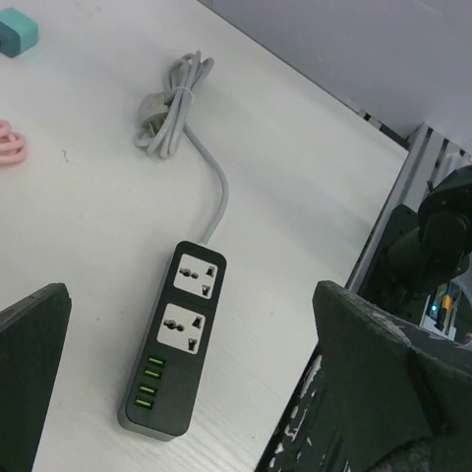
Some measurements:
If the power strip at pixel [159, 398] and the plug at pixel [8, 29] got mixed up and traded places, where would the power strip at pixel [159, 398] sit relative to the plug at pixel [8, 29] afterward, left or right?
left
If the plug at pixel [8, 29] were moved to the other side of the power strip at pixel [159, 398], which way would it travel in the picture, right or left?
right
